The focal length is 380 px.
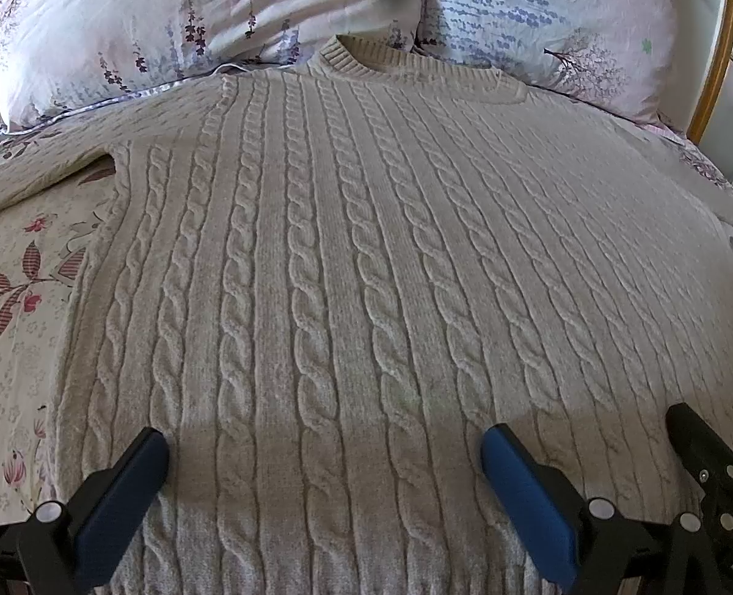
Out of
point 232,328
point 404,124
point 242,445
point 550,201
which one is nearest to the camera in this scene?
point 242,445

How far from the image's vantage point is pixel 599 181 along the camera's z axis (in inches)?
9.29

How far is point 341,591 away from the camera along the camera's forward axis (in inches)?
3.07

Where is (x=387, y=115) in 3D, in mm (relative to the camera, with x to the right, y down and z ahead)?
(18, -136, 257)

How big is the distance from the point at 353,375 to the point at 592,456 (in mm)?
90

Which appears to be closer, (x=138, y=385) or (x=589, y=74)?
(x=138, y=385)

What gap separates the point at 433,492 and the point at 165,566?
0.270ft

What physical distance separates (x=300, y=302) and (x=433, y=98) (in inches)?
10.03

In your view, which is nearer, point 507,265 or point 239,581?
point 239,581

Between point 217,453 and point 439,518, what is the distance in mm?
69

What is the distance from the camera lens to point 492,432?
10.2cm

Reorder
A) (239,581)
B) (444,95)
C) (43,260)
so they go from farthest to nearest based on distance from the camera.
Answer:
1. (444,95)
2. (43,260)
3. (239,581)

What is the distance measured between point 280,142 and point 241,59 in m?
0.201

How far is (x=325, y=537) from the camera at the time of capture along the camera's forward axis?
87 millimetres

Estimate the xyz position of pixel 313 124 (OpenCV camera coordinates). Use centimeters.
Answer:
(-3.3, -12.0, 23.8)

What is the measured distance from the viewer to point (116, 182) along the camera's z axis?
182 millimetres

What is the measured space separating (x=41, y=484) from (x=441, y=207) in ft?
0.700

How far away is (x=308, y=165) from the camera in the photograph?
20.0 cm

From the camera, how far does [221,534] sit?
0.084 metres

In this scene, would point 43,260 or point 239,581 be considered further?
point 43,260

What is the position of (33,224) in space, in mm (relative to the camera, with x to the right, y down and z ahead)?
(-213, -54, 170)

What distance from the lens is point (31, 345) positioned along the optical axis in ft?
0.389

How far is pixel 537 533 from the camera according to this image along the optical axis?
0.069m
